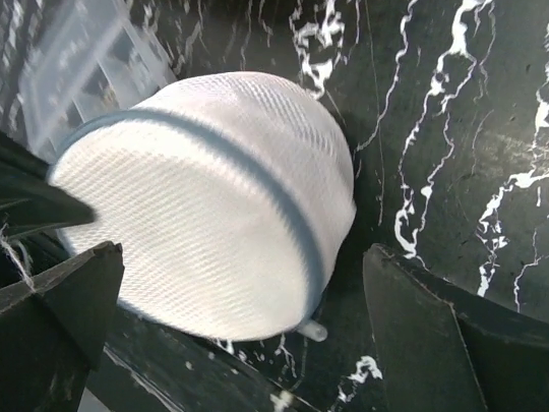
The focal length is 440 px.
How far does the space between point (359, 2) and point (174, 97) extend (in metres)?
0.180

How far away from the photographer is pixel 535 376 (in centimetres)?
5.7

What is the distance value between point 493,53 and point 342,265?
0.559 ft

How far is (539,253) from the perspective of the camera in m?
0.258

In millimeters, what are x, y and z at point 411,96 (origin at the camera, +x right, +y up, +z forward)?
(93, 75, 302)

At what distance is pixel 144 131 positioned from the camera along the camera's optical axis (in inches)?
7.92

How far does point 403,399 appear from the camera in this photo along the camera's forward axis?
0.109 meters

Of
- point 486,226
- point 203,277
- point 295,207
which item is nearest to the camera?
point 295,207

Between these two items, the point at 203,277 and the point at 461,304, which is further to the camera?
the point at 203,277

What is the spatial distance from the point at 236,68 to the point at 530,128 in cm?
23.5

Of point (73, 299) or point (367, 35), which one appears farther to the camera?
point (367, 35)

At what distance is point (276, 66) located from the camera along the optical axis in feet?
1.193

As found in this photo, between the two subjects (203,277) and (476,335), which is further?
(203,277)

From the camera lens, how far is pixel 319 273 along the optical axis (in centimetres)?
22.2

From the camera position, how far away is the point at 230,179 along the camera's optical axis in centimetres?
19.7

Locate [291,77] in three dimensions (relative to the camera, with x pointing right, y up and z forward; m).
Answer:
(0.013, 0.103, 0.355)

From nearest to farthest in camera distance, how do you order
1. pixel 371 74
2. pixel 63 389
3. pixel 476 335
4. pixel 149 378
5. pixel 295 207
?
pixel 476 335, pixel 63 389, pixel 295 207, pixel 371 74, pixel 149 378

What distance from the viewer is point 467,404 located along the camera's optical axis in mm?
75

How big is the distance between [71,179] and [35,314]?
0.161 meters

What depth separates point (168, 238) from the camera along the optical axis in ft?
0.787

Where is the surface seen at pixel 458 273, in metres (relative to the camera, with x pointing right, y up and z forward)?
(0.115, -0.042, 0.281)

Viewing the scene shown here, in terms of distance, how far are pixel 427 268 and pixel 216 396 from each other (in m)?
0.215

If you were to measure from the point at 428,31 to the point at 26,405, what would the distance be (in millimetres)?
306
